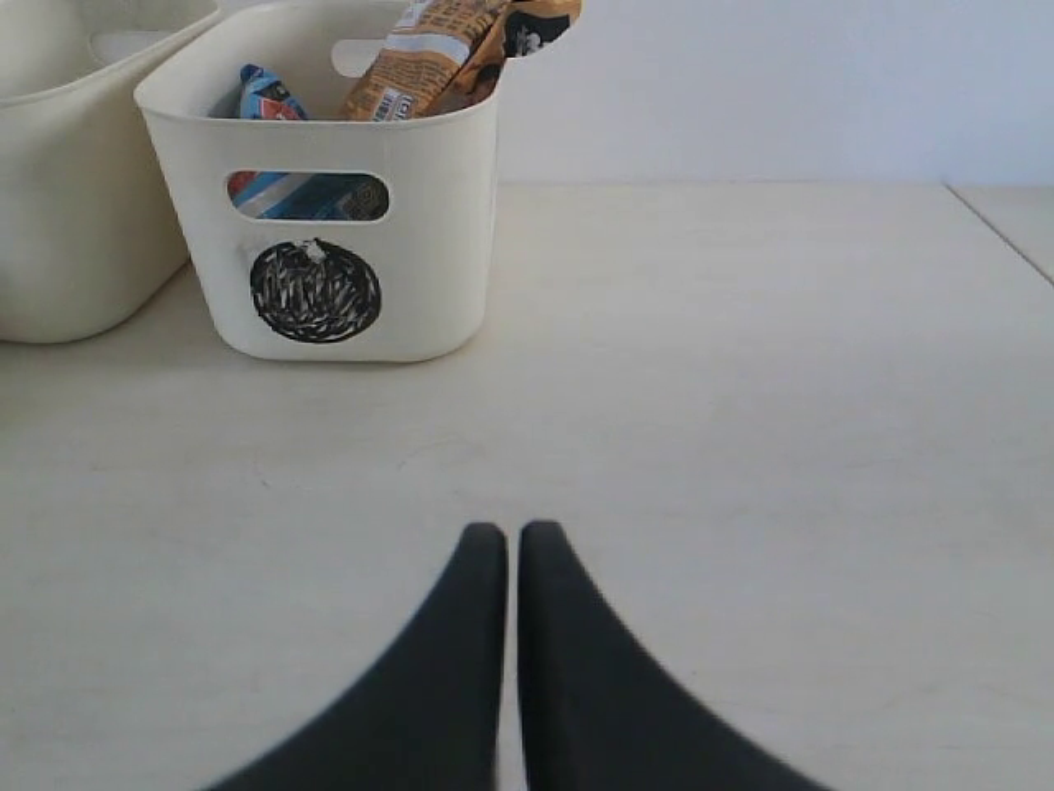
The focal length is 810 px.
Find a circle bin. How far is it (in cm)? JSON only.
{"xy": [389, 289], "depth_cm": 42.5}
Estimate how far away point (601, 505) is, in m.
0.371
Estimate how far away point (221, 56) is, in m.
0.496
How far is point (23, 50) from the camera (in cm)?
57.3
